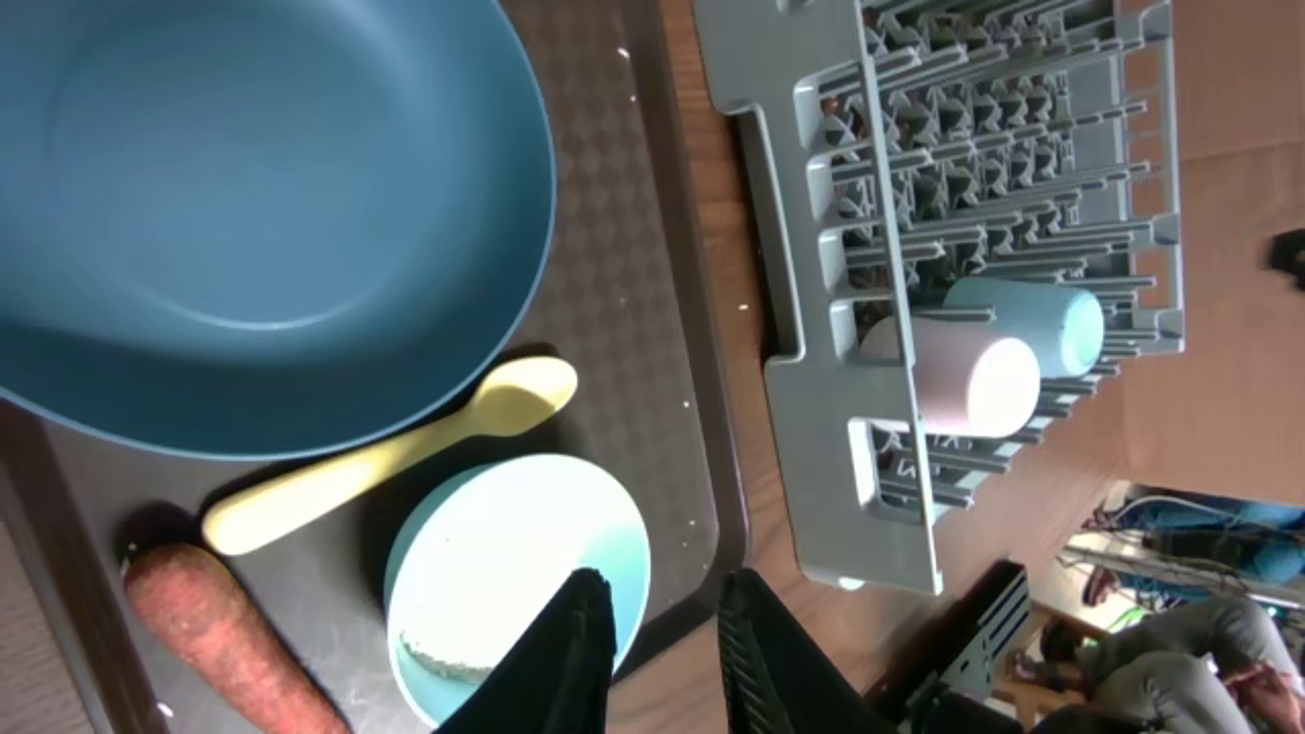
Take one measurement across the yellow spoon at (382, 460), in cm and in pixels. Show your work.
Real size ≈ 15.9 cm
Edges: (210, 544), (572, 369)
Size in the image = √((572 − 210)² + (544 − 369)²) = 402 px
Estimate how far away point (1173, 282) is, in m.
0.648
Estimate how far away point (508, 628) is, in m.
0.308
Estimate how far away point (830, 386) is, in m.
0.390
